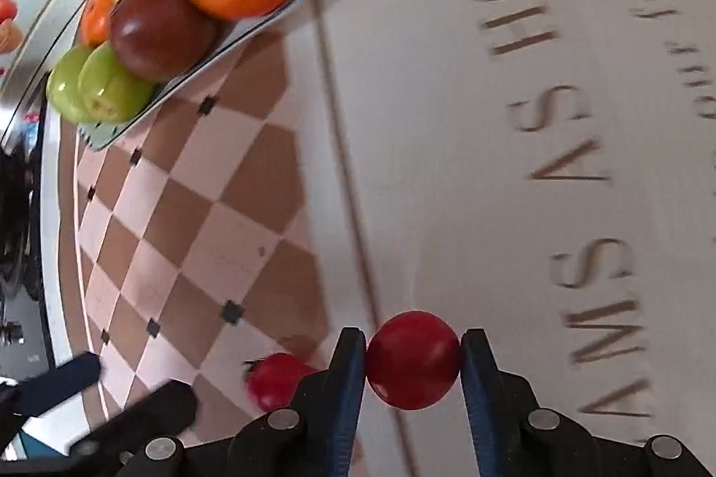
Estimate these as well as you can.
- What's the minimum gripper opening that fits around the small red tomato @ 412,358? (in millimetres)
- approx. 27 mm
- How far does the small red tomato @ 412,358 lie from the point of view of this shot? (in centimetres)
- approx. 11.1 cm
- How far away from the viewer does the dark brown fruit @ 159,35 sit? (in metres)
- approx. 0.166 m
